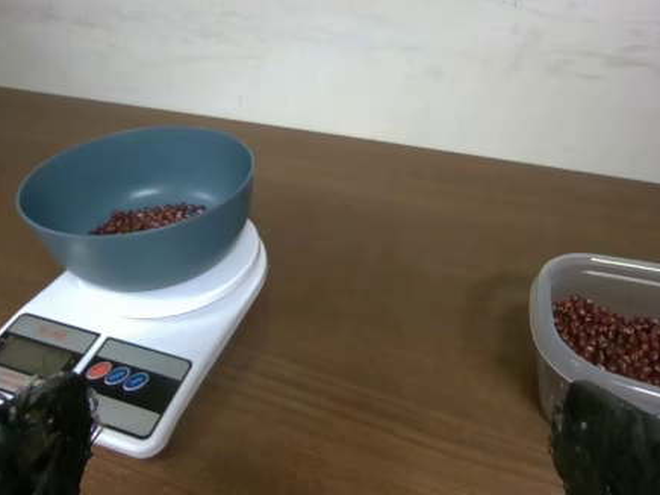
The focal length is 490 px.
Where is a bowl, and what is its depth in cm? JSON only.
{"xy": [140, 168], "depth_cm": 43.6}
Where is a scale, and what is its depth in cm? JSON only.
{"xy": [140, 341], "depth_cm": 33.6}
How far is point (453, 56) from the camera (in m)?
0.58
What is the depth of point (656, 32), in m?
0.50
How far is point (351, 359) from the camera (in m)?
0.35
